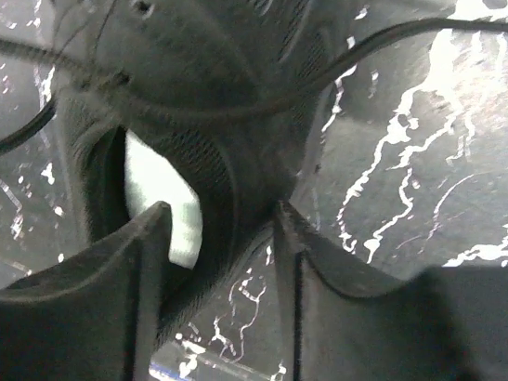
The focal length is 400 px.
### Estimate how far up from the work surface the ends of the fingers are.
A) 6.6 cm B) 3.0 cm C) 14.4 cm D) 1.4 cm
A)

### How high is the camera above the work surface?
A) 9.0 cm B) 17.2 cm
B)

